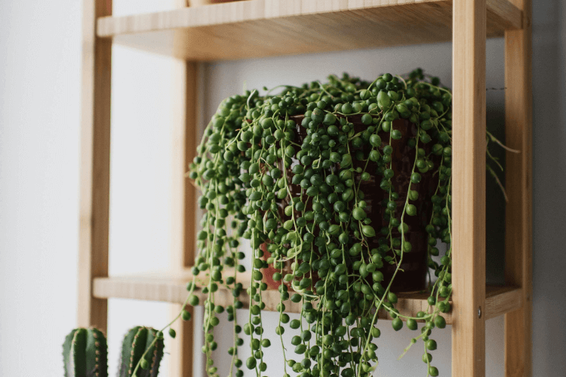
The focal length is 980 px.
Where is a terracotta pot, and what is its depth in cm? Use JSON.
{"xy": [376, 209], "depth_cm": 71.7}
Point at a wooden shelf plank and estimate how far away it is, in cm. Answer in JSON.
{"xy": [271, 299], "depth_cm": 73.9}
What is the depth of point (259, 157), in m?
0.729
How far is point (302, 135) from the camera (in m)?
0.720
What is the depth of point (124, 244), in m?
1.015
